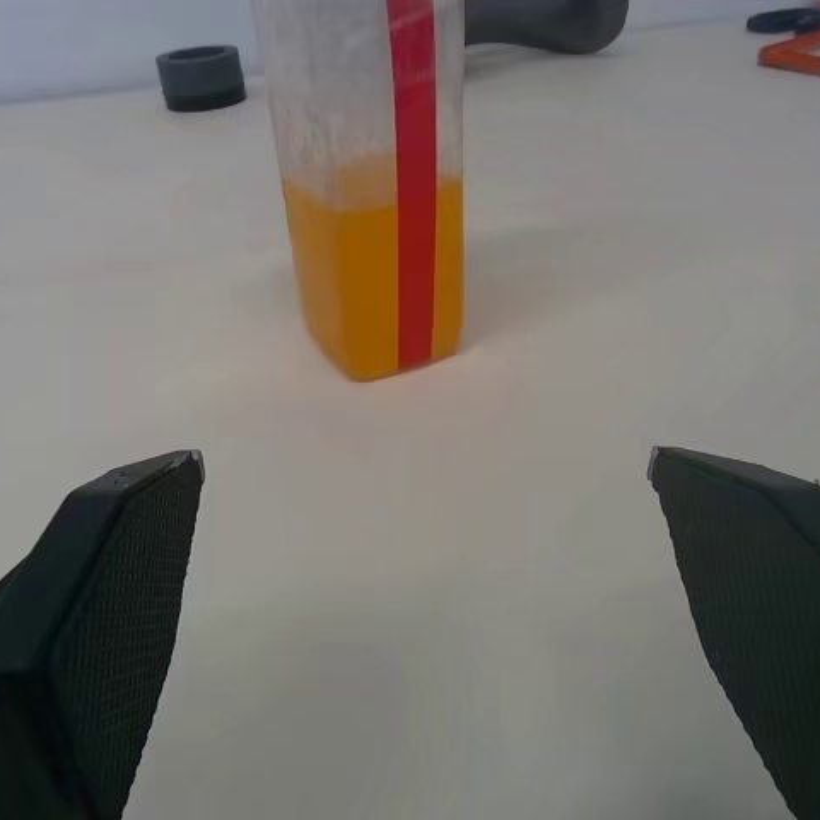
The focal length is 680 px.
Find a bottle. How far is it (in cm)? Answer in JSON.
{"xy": [371, 181], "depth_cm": 18.6}
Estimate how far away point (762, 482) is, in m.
0.079
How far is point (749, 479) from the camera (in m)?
0.081
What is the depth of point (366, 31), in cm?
16.3
